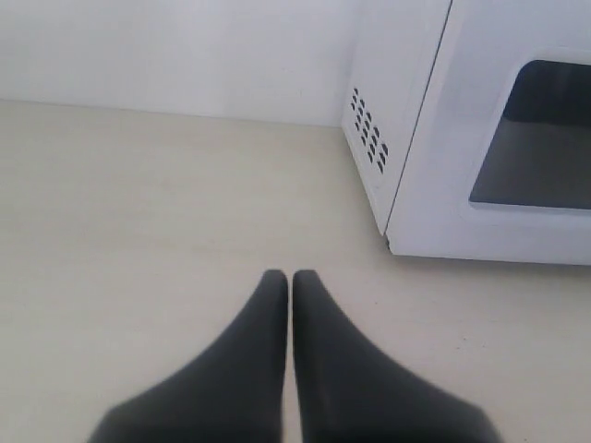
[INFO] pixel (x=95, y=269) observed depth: 38.6 centimeters
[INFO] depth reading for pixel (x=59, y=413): 28.0 centimeters
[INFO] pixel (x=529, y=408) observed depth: 31.7 centimeters
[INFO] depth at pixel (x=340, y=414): 5.3 centimeters
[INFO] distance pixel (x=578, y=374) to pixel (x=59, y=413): 36.4 centimeters
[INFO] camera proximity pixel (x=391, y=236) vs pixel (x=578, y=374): pixel (x=578, y=374)
